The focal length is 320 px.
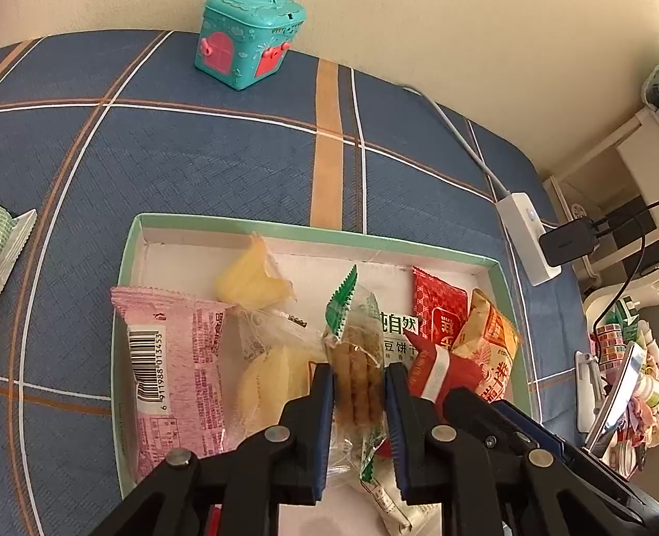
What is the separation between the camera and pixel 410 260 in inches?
9.74

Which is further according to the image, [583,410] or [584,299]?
[584,299]

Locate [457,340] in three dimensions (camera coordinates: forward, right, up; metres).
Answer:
(0.223, 0.096, -0.054)

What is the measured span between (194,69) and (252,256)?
0.766 ft

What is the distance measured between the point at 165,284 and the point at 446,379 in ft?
0.579

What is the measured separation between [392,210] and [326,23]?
25.4 centimetres

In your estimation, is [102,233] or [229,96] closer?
[102,233]

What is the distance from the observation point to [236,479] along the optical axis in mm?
59

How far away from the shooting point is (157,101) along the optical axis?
22.4 cm

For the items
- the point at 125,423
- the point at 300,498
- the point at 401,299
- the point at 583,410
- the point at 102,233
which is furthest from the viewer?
the point at 583,410

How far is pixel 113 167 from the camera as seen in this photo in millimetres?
188

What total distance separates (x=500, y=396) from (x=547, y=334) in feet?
0.637

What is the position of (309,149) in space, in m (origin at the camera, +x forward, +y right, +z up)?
(0.262, -0.019, 0.101)

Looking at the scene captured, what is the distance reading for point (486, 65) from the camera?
345mm

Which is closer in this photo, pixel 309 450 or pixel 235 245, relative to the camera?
pixel 309 450

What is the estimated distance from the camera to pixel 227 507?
5.1 cm

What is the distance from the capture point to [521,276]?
328 millimetres

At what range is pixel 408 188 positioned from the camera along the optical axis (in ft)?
0.964

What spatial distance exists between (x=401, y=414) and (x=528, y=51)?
0.488 m

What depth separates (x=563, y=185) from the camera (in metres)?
0.510

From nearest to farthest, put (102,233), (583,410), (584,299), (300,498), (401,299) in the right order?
(300,498) < (102,233) < (401,299) < (583,410) < (584,299)

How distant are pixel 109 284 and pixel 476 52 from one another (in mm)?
473

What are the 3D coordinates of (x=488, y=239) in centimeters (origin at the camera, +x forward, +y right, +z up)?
(32.3, 17.5, 3.4)
